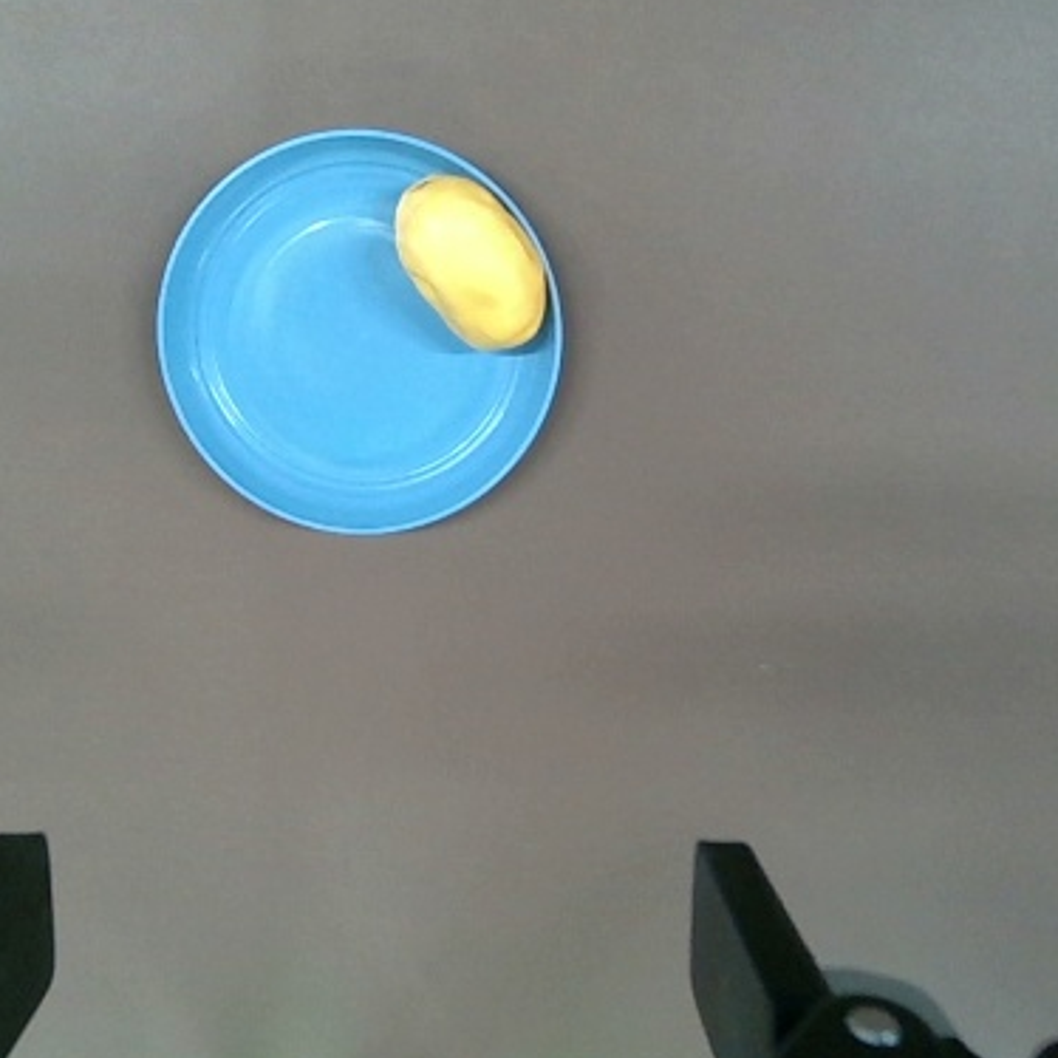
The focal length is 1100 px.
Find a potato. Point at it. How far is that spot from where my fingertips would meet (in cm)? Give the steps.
Where the fingertips would meet: at (382, 866), depth: about 16.4 cm
Potato: at (468, 253), depth: about 49.6 cm
Ahead = object depth - fingertip depth = 49.6 - 16.4 = 33.2 cm
Right of the fingertips: about 1.7 cm
Down from the fingertips: about -15.7 cm
Straight-line distance = sqrt(ahead^2 + right^2 + down^2) = sqrt(33.2^2 + 1.7^2 + (-15.7)^2) = 36.8 cm
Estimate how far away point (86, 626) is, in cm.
59.7
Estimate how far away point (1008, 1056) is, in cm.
63.5
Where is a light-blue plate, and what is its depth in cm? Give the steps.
Location: (323, 391)
Edges: (360, 131), (360, 533)
Span in pixels = 533 - 131 = 402 px
Actual span: about 20.0 cm
Distance = focal length * actual span / span in pixels = 1100 * 20.0 / 402 = 54.7 cm
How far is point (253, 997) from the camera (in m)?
0.641
